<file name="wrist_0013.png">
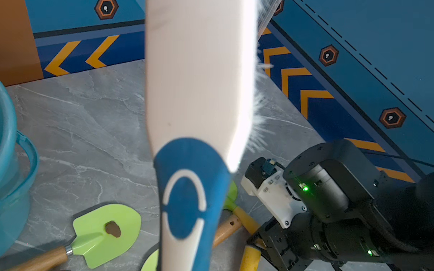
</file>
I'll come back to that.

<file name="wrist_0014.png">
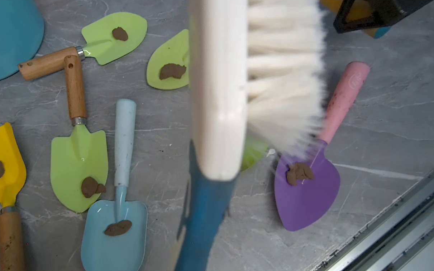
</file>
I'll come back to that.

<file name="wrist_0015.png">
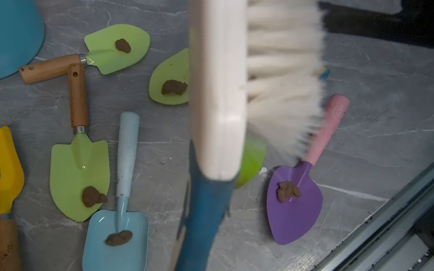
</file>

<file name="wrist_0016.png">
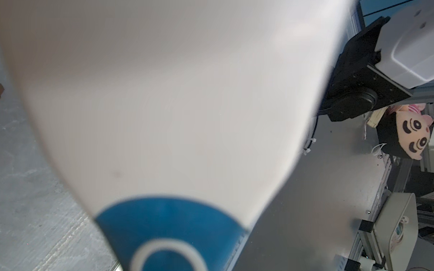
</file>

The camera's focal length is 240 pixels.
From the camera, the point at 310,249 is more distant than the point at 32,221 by 0.328 m.
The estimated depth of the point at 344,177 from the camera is 0.588 m.
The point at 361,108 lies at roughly 0.325 m from the camera.
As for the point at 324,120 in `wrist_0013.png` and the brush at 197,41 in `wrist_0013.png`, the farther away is the point at 324,120 in `wrist_0013.png`.
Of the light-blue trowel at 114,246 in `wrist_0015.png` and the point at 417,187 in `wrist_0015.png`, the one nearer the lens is the light-blue trowel at 114,246 in `wrist_0015.png`.
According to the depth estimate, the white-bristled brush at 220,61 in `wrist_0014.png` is 0.051 m from the camera.
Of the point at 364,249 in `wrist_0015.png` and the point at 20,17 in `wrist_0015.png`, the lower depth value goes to the point at 20,17 in `wrist_0015.png`.
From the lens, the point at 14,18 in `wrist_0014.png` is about 0.284 m away.
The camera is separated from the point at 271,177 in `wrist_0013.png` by 0.359 m.
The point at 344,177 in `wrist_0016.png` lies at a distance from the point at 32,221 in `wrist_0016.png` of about 0.599 m.
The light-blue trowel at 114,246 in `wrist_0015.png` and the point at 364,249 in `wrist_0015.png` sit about 0.314 m from each other.
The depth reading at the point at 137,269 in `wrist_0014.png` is 0.236 m.
